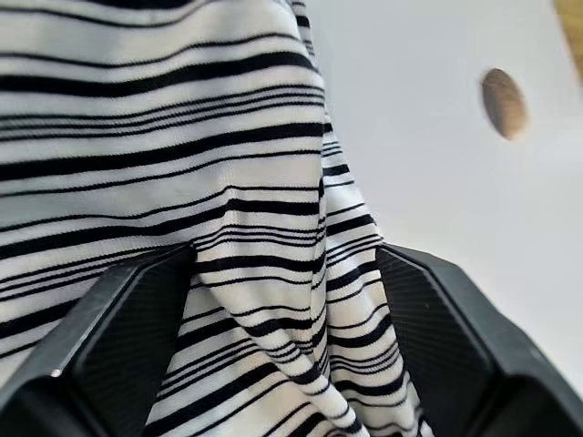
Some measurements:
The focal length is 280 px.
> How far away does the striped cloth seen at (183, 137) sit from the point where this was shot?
8.7 centimeters, roughly.
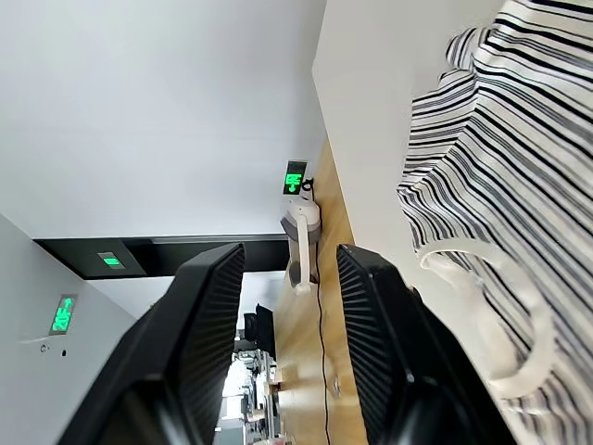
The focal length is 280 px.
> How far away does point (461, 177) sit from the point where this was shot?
28.4 centimeters, roughly.
